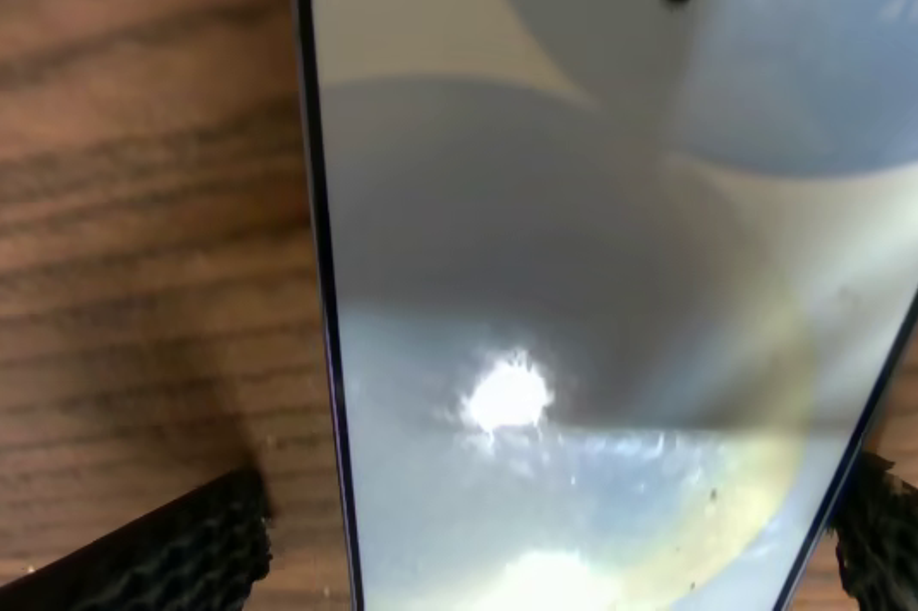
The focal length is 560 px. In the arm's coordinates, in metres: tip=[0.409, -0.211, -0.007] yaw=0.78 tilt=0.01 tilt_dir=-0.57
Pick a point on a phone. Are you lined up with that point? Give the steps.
Phone: pixel (567, 568)
Spot straight below the gripper: (527, 500)
Error right in the image: about 0.007 m
Error up in the image: about -0.010 m
Image right, in the arm's axes = (cos(yaw), sin(yaw)) = (cos(0.78), sin(0.78)) = (0.711, 0.703)
Image up, in the arm's axes = (-sin(yaw), cos(yaw)) = (-0.703, 0.711)
Move = error right * image right + error up * image up = 0.007 * (0.711, 0.703) + (-0.010) * (-0.703, 0.711) = (0.012, -0.002) m
Target = tip + move = (0.409, -0.211) + (0.012, -0.002) = (0.421, -0.213) m
Length of the move = sqrt(0.012^2 + (-0.002)^2) = 0.012 m
Lined up (within 0.02 m)? 0.012 < 0.02, so yes
